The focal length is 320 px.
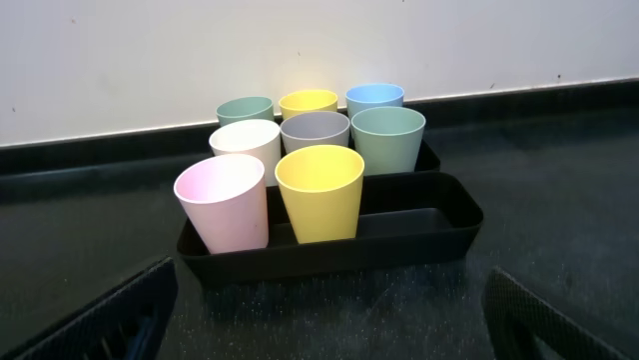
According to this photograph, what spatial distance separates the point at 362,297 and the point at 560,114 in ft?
1.523

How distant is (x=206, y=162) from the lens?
293mm

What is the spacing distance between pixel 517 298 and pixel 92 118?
56.6 cm

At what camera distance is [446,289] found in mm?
261

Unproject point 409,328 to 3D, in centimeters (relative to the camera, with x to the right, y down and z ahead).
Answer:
(7.1, 10.8, 23.5)

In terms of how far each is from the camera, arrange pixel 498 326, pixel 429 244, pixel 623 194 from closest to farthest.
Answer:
pixel 498 326, pixel 429 244, pixel 623 194

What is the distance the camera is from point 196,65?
0.448m

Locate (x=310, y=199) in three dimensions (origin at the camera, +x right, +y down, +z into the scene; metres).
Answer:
(-0.002, 0.014, 0.245)

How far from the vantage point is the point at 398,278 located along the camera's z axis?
0.275 m

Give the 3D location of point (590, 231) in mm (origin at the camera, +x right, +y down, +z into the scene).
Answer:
(260, 47, 300)

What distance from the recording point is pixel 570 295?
0.246 meters

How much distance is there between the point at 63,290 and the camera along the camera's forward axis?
0.986 feet

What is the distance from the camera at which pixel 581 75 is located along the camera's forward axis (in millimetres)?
485

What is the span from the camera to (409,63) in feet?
1.505

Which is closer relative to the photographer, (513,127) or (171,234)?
(171,234)

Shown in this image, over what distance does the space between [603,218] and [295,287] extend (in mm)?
305

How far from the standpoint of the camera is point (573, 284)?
254 mm

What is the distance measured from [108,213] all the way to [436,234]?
382mm

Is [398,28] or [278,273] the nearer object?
[278,273]

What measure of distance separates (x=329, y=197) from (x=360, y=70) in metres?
0.279

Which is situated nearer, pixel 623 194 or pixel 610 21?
pixel 623 194

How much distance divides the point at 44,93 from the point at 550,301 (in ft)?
1.979

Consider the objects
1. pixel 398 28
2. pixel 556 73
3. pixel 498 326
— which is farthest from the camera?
pixel 556 73
